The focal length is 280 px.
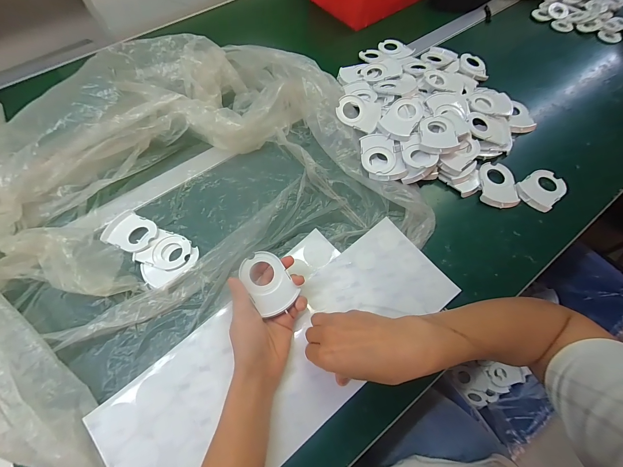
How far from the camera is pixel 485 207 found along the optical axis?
1.401 ft

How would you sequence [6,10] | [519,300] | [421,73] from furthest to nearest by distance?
1. [6,10]
2. [421,73]
3. [519,300]

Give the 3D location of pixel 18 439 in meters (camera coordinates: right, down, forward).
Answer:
(-0.290, 0.204, 0.274)

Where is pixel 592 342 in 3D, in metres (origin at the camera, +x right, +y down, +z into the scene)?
(0.270, 0.104, 0.265)

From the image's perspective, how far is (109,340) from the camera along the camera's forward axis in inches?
13.74

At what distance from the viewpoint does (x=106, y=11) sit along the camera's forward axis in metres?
0.823

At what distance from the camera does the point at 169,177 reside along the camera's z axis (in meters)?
0.462

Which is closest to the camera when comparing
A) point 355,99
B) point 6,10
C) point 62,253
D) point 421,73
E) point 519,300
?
point 519,300

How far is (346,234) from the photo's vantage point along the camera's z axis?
406 mm

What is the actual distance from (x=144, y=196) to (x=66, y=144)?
11.4 centimetres

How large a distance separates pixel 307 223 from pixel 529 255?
0.326 meters

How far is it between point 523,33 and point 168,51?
771mm

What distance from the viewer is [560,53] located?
0.597 metres

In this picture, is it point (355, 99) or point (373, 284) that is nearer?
point (373, 284)

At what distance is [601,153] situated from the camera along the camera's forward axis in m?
0.451

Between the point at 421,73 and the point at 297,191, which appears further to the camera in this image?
the point at 421,73

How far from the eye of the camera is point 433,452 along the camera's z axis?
416 mm

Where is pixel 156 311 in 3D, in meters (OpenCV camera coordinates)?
(-0.200, 0.101, 0.357)

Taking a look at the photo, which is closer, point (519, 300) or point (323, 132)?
point (519, 300)

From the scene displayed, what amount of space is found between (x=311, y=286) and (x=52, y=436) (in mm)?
306

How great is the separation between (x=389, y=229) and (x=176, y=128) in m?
0.367

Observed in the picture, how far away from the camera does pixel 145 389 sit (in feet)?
1.045

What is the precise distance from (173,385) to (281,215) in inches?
9.91
